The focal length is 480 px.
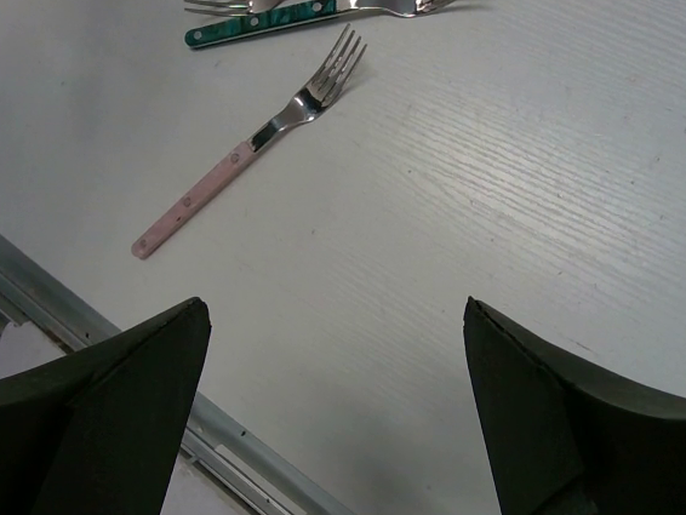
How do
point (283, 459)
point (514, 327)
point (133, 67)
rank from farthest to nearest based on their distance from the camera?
point (133, 67), point (283, 459), point (514, 327)

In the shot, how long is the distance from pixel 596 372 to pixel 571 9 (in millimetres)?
260

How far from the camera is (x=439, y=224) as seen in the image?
284 mm

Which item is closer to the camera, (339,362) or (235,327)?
(339,362)

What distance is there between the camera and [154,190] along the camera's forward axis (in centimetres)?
35.1

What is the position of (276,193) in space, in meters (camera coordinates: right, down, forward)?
(-0.044, -0.043, 0.320)

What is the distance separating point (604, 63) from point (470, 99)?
0.247 feet

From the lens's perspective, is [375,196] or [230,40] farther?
[230,40]

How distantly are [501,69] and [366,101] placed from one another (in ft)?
0.28

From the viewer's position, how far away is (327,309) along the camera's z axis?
0.30 m

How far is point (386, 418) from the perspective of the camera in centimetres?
28.5

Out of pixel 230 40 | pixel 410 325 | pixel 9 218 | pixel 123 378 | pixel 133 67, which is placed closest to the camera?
pixel 123 378

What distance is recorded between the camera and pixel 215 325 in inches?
12.85

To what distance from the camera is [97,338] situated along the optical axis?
0.37 metres

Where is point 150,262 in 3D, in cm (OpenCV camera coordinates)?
(-13.9, 0.4, 34.7)

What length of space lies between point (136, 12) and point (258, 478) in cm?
35.8

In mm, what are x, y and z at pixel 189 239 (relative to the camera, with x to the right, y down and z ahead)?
(-108, -13, 338)

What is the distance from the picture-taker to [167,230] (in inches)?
13.28

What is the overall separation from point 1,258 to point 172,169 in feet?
0.65

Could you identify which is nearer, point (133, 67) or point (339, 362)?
point (339, 362)

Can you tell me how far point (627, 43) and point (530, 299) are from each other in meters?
0.15

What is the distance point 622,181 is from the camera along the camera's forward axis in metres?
0.26

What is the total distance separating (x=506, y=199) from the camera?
0.27 meters
